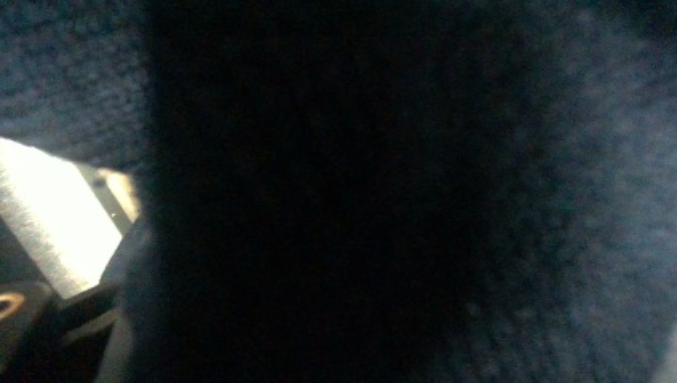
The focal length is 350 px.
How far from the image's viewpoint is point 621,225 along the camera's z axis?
67 mm

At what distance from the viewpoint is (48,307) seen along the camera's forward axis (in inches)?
2.39

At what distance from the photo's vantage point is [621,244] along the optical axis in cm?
6.7

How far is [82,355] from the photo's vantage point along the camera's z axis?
6.0 cm

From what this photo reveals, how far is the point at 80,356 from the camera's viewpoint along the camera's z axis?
6.0 centimetres

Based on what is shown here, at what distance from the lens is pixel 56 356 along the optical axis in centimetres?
5.9
